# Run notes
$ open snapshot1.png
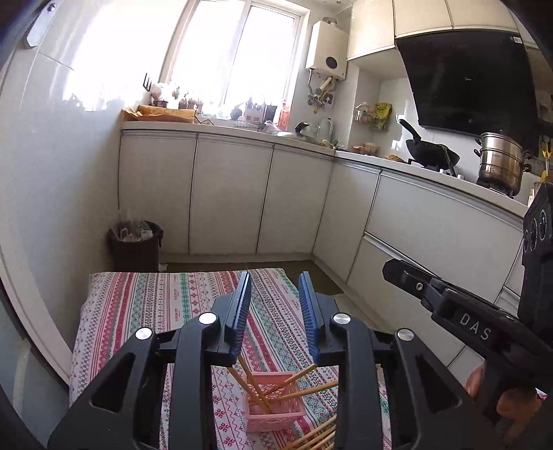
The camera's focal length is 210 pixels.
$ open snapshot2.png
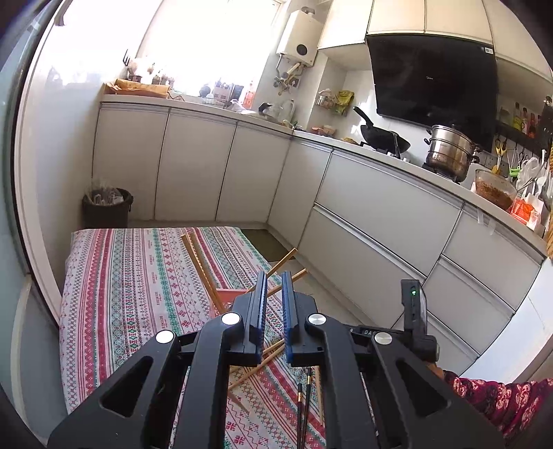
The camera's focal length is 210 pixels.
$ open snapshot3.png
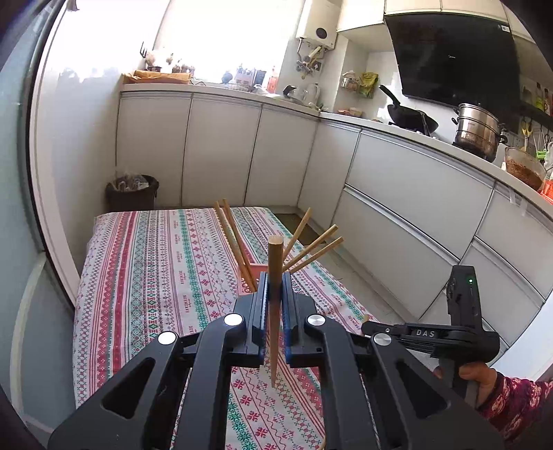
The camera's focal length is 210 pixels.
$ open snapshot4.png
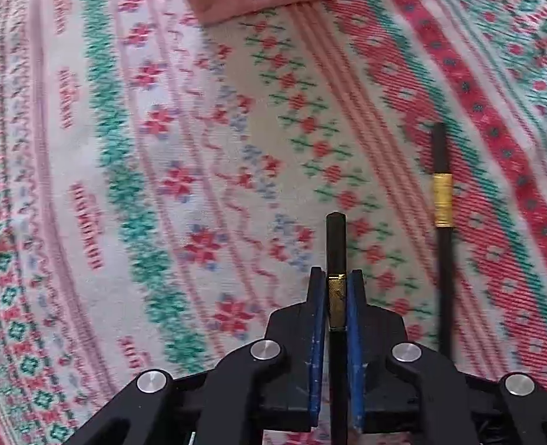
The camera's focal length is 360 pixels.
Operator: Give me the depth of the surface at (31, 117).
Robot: Somewhere near 7.0 in.
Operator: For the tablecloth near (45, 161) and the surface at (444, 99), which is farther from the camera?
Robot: The tablecloth near (45, 161), by depth.
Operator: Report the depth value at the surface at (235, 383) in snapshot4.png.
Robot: Maybe 2.9 in.
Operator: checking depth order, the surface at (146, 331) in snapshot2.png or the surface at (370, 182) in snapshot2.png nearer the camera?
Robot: The surface at (146, 331) in snapshot2.png is closest.
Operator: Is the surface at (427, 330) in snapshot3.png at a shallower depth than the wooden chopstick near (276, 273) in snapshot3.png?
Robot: No
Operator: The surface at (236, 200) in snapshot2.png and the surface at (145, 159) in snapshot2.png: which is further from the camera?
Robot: The surface at (236, 200) in snapshot2.png is farther.
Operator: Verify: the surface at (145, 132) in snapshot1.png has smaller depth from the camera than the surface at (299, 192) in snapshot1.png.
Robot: Yes
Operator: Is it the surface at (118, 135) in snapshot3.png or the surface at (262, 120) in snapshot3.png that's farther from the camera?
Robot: Farther: the surface at (262, 120) in snapshot3.png
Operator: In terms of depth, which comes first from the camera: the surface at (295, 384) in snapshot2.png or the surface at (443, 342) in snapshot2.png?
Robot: The surface at (295, 384) in snapshot2.png.
